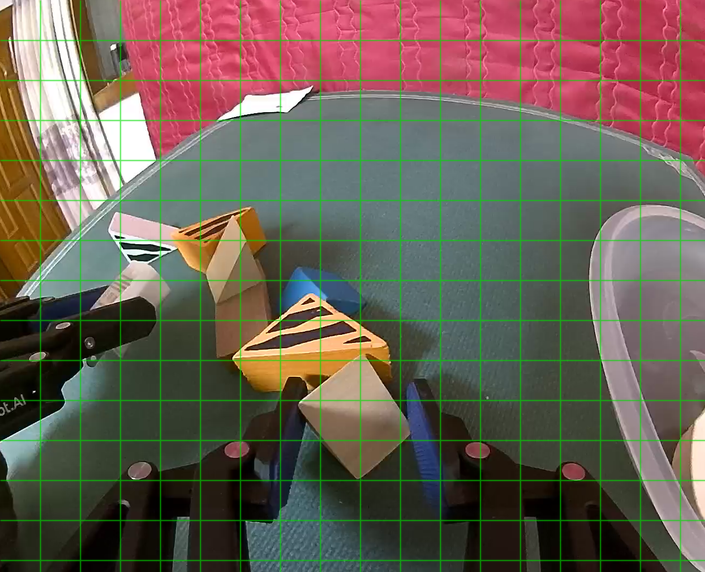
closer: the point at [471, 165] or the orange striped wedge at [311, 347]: The orange striped wedge at [311, 347]
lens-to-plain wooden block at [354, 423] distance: 10.8 centimetres
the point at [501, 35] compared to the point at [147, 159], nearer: The point at [501, 35]
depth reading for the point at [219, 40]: 48.5 centimetres
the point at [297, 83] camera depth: 50.4 centimetres
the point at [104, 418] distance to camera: 13.2 centimetres
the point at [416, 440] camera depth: 9.5 centimetres
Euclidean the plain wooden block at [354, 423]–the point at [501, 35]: 49.9 centimetres
